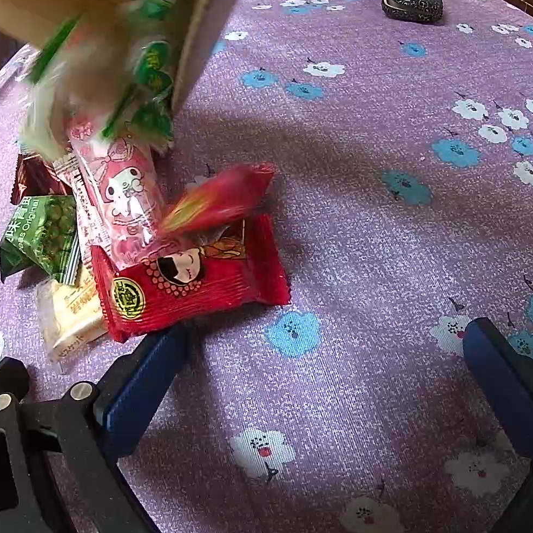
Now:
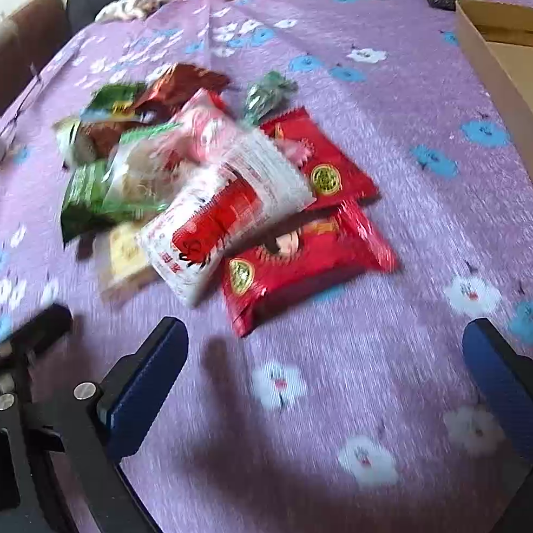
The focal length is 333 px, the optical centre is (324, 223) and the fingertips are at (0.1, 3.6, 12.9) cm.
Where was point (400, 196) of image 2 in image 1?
[372, 229]
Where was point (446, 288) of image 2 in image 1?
[432, 329]
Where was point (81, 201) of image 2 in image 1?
[17, 242]
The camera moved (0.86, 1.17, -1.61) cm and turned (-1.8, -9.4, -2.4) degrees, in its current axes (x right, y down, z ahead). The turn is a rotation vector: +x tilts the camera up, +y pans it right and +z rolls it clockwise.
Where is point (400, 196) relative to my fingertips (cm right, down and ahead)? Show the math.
Match in image 1: (372, 229)
Lens distortion: small
Corrected for the turn = (372, 229) rotated by (1.8, 9.4, 2.4) degrees = (430, 222)
Shift in x = 430 − 400 = 30 px
Pixels from centre = 430 − 324 = 106 px
Depth = (focal length × move right − pixels from centre × move ahead) / shift = (333 × 0.86 − 106 × (-1.61)) / 30 = (286.38 − (-170.66)) / 30 = 457.04 / 30 = 15.2 cm
Right of the camera = (x − centre x) × depth / focal length = (400 − 324) × 15.2 / 333 = 3.5 cm
Down from the camera = (y − centre y) × depth / focal length = (196 − 223) × 15.2 / 333 = -1.2 cm
Offset = (right, down, depth) − fingertips = (3.5, -1.2, 15.2) − (0.1, 3.6, 12.9) = (3.4, -4.8, 2.3) cm
Between the fingers? no
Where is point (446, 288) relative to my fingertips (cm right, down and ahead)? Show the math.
Match in image 1: (432, 329)
Lens distortion: large, but it mostly cancels out here
Corrected for the turn = (432, 329) rotated by (1.8, 9.4, 2.4) degrees = (490, 330)
Shift in x = 490 − 446 = 44 px
Pixels from centre = 490 − 324 = 166 px
Depth = (focal length × move right − pixels from centre × move ahead) / shift = (333 × 0.86 − 166 × (-1.61)) / 44 = (286.38 − (-267.26)) / 44 = 553.64 / 44 = 12.6 cm
Right of the camera ≈ 4.9 cm
Down from the camera ≈ 2.6 cm
Offset = (right, down, depth) − fingertips = (4.9, 2.6, 12.6) − (0.1, 3.6, 12.9) = (4.8, -1.0, -0.3) cm
Between the fingers? maybe
